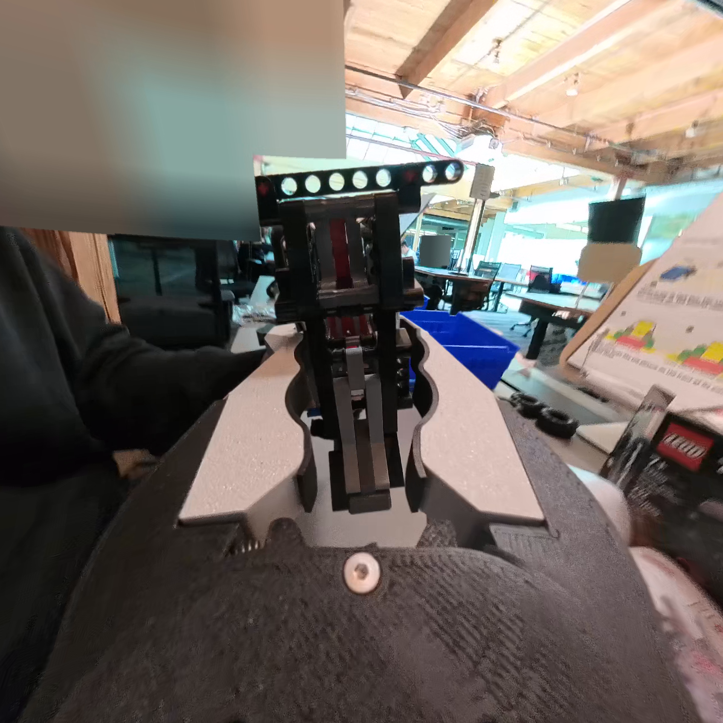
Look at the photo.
1. What's the z-distance of the point at (x=86, y=452) from the camera?
10.9 in
2. Estimate depth: the point at (x=412, y=94).
178.6 in
3. Estimate the distance from the camera to the point at (x=639, y=113).
185.1 in
4. From where this photo was taken, how far away is the point at (x=2, y=630)?
6.8 in
5. Which is farther out, the point at (x=701, y=714) or the point at (x=602, y=670)?
the point at (x=701, y=714)
6. Where along the depth axis is the point at (x=548, y=36), counting from the camera?
136.5 in
